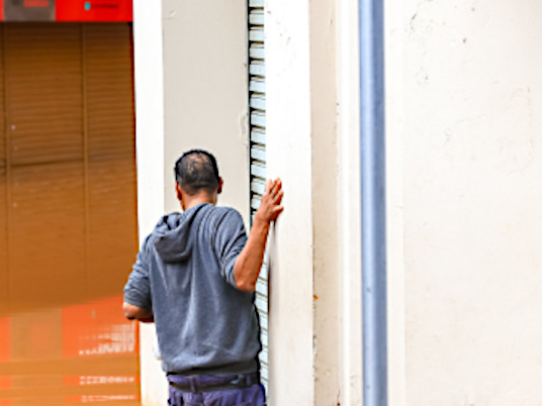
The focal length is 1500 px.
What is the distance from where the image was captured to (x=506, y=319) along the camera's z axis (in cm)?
511

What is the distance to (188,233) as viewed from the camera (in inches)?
235

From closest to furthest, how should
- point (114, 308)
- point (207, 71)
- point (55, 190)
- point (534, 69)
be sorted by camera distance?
1. point (534, 69)
2. point (207, 71)
3. point (114, 308)
4. point (55, 190)

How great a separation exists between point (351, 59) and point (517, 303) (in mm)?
1128

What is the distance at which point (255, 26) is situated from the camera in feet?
24.1

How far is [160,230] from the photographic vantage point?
19.6 feet

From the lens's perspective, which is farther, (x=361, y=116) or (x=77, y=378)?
(x=77, y=378)

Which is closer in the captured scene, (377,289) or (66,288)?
(377,289)

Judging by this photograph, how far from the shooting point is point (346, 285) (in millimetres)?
5648

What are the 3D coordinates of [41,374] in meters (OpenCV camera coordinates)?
(-1.43, 1.07, 9.31)

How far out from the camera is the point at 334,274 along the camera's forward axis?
5664 mm

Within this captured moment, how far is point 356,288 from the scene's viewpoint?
558 cm

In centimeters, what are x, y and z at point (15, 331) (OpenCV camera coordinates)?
(-185, 93, 1076)

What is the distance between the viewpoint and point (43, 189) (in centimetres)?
2121

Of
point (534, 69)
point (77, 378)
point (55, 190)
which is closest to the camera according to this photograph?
point (534, 69)

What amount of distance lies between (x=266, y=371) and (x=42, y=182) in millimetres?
16136

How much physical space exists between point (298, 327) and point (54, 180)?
1714 centimetres

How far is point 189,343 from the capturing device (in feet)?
19.7

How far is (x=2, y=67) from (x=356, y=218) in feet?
65.3

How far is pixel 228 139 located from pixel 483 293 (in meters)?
2.73

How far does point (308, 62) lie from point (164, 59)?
6.53 ft

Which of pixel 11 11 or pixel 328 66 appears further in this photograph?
pixel 11 11

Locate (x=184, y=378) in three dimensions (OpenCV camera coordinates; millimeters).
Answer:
(-350, 711, 6048)
